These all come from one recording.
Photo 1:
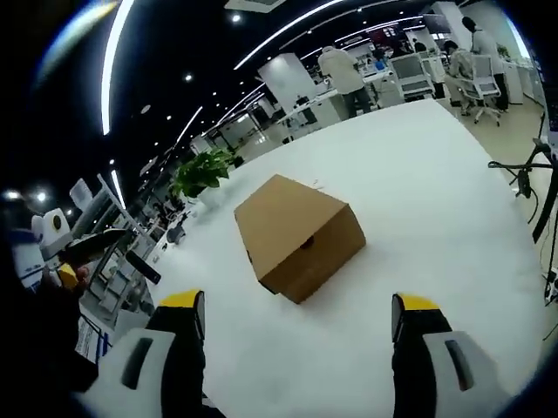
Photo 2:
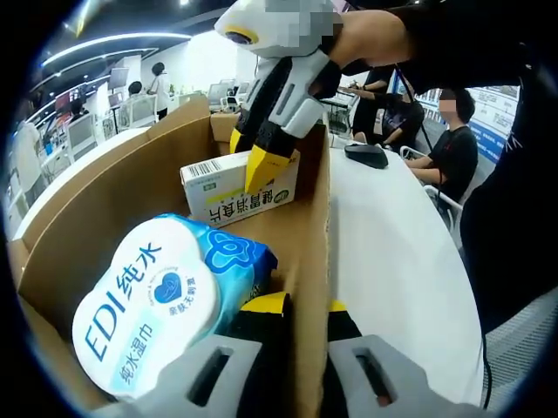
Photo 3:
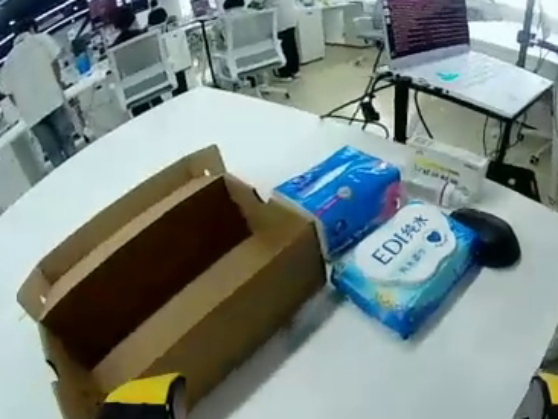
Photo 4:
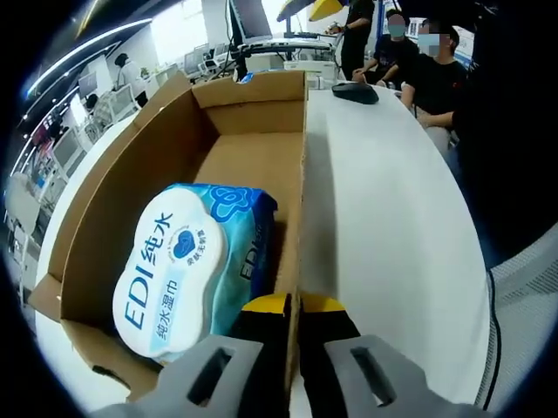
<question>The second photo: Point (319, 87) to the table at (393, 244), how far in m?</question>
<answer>approx 0.175 metres</answer>
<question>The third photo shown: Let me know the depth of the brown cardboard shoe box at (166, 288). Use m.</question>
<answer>It's 0.373 metres away.</answer>
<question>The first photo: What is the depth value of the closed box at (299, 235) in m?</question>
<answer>Estimated at 0.246 metres.</answer>
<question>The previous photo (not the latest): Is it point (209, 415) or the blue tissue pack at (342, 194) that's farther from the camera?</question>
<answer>The farther one is the blue tissue pack at (342, 194).</answer>
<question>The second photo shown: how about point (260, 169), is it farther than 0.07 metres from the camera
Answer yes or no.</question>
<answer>Yes</answer>
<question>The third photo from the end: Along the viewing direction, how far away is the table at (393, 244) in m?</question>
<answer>It's roughly 0.183 metres from the lens.</answer>
